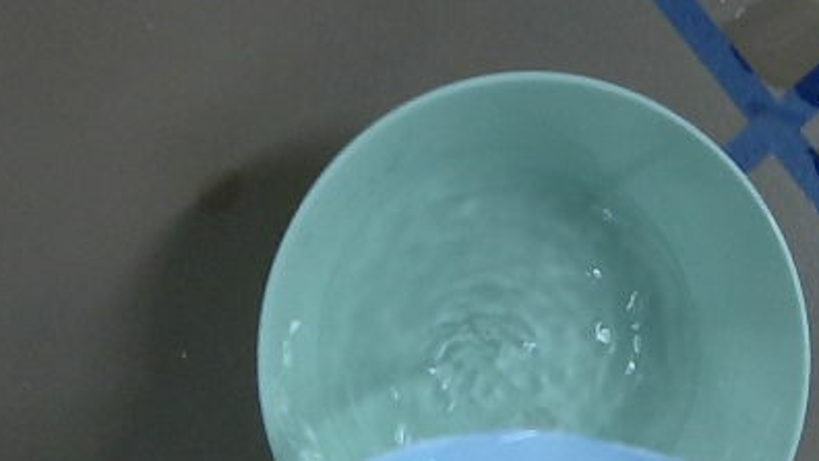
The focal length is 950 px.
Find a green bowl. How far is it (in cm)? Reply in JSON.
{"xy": [532, 251], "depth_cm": 25.0}
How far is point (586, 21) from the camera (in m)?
0.263
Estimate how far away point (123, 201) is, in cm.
24.5
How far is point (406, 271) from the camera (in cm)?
24.4
